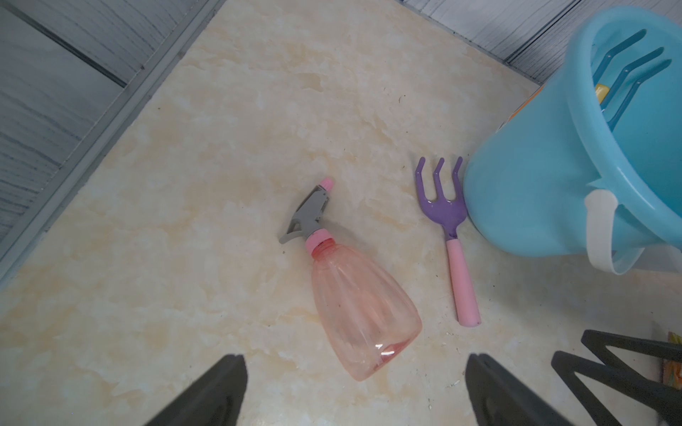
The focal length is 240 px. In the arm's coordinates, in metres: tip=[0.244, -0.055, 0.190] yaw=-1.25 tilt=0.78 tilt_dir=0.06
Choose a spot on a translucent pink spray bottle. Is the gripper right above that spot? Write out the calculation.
Translucent pink spray bottle: pixel (370, 320)
Spot straight below the gripper: (308, 319)
Offset right in the picture ≈ 0.046 m
Offset up in the picture ≈ 0.005 m
Picture right, in the arm's axes = (cos(yaw), sin(yaw)) = (cos(-1.25), sin(-1.25)) = (0.315, -0.949)
Picture up, in the arm's axes = (-sin(yaw), cos(yaw)) = (0.949, 0.315)
Move = offset right * picture right + offset up * picture up = 0.046 * (0.315, -0.949) + 0.005 * (0.949, 0.315) = (0.019, -0.042) m
Goal = tip + move = (0.244, -0.055) + (0.019, -0.042) = (0.263, -0.097) m
Distance to move = sqrt(0.019^2 + (-0.042)^2) = 0.046 m
Lined up (within 0.02 m)? 0.046 >= 0.02, so no
